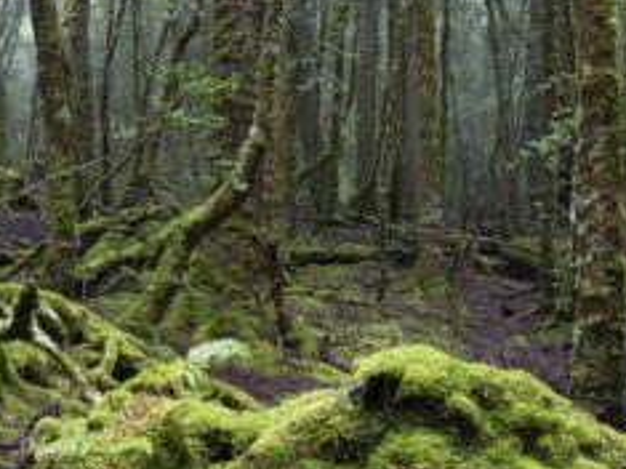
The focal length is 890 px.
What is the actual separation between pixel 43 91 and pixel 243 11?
2594 mm

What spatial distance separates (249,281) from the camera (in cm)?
1013

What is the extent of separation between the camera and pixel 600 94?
6778 millimetres

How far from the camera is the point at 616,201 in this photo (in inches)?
270

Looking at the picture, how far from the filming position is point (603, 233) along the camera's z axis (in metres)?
6.82

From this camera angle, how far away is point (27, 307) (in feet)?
22.8

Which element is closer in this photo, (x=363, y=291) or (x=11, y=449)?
(x=11, y=449)

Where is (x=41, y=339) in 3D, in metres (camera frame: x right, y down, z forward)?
(-2.25, 0.88, 7.12)

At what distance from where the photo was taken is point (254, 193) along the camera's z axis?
10177 millimetres

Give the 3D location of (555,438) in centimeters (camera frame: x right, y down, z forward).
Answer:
(88, 76, 355)

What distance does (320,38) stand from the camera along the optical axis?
20807 millimetres

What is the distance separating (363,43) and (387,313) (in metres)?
12.7

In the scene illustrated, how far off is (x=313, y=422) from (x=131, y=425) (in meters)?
0.72

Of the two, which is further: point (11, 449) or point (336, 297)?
point (336, 297)

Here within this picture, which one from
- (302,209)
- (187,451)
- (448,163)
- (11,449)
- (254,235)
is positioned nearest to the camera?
(187,451)

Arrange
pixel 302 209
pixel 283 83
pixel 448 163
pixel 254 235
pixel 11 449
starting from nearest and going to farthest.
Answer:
pixel 11 449, pixel 254 235, pixel 283 83, pixel 302 209, pixel 448 163

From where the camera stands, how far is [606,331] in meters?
6.97

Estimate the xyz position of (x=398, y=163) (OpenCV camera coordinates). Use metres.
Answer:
(1.71, -1.49, 19.61)

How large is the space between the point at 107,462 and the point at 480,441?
137 centimetres

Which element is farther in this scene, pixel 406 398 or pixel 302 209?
pixel 302 209

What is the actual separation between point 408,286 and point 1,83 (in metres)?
16.6

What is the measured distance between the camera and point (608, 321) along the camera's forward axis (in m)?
6.94

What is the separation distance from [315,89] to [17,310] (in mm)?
15829
